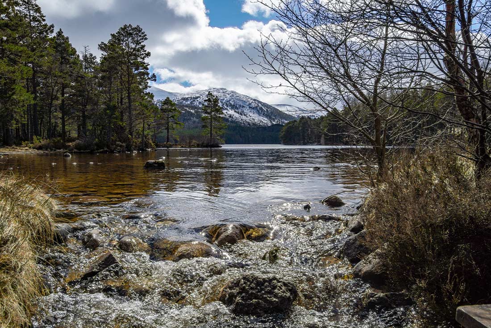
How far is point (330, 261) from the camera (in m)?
4.89
